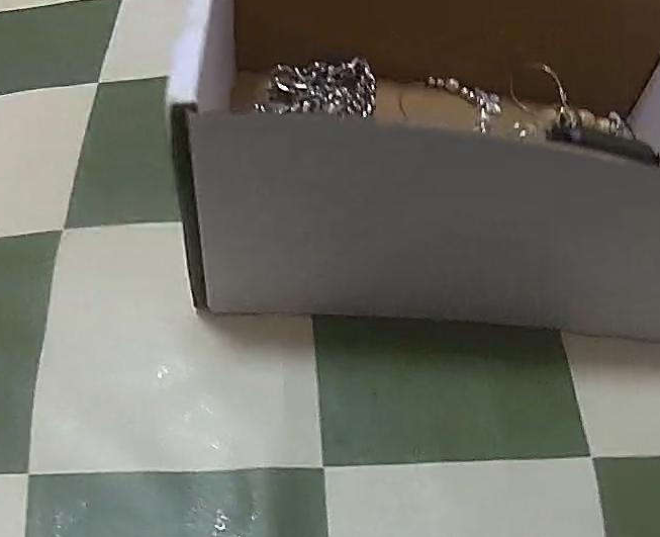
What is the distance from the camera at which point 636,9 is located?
0.212 m

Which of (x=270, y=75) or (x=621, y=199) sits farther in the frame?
(x=270, y=75)

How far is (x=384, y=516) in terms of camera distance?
0.141 m

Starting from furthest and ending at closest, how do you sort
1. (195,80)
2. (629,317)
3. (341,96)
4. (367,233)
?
1. (341,96)
2. (629,317)
3. (367,233)
4. (195,80)

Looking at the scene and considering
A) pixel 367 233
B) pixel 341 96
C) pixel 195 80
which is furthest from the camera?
pixel 341 96

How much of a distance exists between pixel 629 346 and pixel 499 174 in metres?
0.091

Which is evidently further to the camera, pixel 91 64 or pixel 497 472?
pixel 91 64

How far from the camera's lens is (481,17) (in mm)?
222

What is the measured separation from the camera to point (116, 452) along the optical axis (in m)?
0.143

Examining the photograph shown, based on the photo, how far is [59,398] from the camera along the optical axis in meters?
0.150

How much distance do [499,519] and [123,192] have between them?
15.1 cm

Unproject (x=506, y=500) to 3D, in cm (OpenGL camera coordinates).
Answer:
(4.7, -5.7, -14.8)

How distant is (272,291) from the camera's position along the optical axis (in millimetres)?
164

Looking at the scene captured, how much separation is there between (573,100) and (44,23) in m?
0.239

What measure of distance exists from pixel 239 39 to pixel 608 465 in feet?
0.634

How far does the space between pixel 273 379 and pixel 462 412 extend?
0.169 ft

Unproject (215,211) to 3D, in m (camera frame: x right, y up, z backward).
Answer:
(-0.025, 0.013, -0.137)

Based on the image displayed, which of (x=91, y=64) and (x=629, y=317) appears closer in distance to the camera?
(x=629, y=317)

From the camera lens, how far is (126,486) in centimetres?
13.8

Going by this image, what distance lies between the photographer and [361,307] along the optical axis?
0.171 meters

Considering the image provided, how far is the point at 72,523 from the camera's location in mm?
131

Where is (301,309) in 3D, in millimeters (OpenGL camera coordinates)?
(-8, -11, -171)

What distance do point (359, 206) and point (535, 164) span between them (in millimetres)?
39
